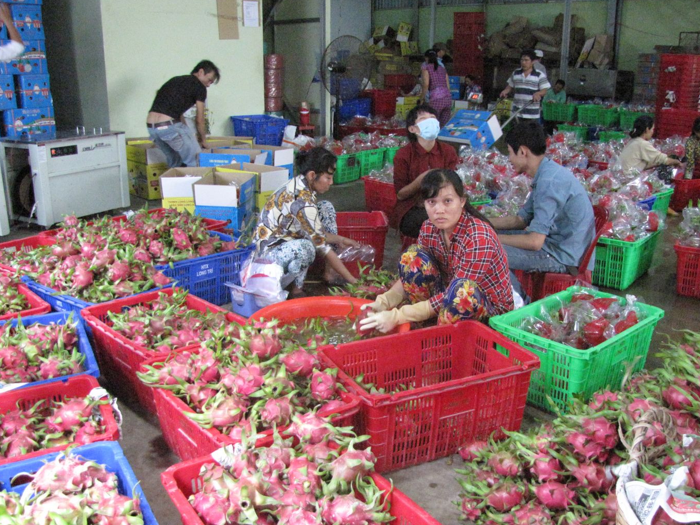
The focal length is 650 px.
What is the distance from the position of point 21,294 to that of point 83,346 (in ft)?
2.88

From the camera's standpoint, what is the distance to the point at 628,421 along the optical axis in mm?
1939

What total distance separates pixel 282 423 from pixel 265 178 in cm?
377

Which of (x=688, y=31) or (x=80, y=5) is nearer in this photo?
(x=80, y=5)

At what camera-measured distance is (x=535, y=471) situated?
2039mm

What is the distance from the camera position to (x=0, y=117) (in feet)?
22.4

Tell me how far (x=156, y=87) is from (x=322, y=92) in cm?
278

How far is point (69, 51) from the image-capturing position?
764 centimetres

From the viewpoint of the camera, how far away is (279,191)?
4145 millimetres

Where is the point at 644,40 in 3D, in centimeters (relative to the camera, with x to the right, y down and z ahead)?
(544, -410, 1200)

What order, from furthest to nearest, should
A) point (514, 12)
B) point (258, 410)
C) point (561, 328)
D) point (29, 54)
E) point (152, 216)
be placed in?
1. point (514, 12)
2. point (29, 54)
3. point (152, 216)
4. point (561, 328)
5. point (258, 410)

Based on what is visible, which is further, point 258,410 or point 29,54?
point 29,54

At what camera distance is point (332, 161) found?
4043mm

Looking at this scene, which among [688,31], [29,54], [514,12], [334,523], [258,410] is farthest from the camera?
[514,12]

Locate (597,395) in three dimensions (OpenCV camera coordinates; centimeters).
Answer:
(88, 47, 227)

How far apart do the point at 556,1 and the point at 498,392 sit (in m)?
12.4

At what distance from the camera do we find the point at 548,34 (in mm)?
12604

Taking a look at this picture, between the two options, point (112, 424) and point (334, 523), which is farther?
point (112, 424)

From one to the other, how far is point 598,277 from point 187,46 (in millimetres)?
5698

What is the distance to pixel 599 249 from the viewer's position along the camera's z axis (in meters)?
4.75

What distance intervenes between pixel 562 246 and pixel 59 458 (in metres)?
2.97

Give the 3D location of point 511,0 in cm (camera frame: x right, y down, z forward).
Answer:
(336, -544, 1363)

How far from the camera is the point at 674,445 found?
70.7 inches
